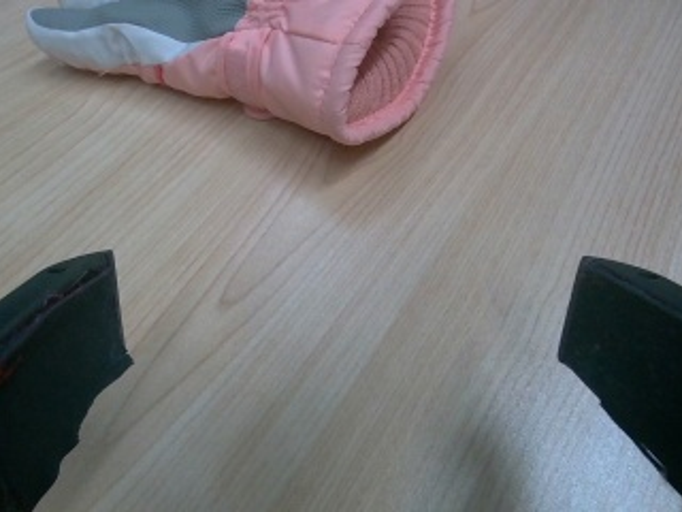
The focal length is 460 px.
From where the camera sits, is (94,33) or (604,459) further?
(94,33)

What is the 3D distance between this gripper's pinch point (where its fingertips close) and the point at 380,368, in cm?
3.0

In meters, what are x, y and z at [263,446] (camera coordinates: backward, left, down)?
(-0.117, 0.020, 0.049)

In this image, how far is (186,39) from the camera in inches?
7.33

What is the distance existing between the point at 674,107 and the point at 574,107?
0.034 metres

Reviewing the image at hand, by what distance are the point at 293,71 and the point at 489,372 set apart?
4.44 inches

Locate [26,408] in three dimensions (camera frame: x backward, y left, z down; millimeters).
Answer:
(-60, 44, 21)

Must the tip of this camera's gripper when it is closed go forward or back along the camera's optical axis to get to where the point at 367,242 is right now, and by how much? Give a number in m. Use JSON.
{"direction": "forward", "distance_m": 0.039}

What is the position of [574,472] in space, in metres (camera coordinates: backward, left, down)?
(-0.113, -0.054, 0.051)

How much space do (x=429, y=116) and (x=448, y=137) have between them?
0.047 feet

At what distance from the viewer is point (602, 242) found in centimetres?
15.0

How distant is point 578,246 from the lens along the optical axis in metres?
0.149

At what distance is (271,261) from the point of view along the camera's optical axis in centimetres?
15.1

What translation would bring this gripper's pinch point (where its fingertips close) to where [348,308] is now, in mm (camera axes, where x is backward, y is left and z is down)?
(-26, -3, 8)

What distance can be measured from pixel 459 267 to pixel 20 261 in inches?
5.96

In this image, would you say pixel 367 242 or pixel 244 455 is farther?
pixel 367 242

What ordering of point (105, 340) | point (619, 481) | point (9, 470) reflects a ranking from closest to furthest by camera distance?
point (9, 470) → point (105, 340) → point (619, 481)

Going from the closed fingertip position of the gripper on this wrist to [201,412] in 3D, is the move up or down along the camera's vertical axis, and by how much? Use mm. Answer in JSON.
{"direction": "down", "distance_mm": 35}

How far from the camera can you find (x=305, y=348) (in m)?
0.133

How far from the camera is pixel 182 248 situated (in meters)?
0.155

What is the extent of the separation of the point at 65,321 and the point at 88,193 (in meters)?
0.124

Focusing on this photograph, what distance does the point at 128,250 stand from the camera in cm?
15.6

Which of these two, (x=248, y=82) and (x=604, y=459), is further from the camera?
(x=248, y=82)

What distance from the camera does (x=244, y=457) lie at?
11.6cm

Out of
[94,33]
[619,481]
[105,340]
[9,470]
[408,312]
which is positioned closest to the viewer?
[9,470]

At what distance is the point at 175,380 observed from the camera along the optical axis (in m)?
0.128

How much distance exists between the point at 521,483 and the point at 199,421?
81 millimetres
